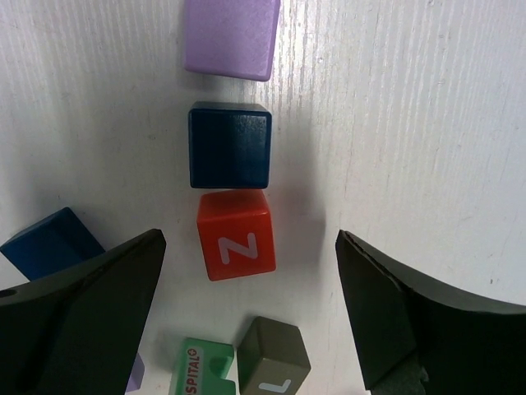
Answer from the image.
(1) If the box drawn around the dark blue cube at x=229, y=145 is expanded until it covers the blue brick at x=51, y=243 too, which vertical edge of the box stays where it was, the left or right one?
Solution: right
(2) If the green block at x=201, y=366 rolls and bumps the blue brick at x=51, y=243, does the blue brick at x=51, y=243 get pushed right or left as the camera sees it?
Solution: left
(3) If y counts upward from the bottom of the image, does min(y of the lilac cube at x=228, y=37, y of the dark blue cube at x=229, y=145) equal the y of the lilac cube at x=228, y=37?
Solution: no
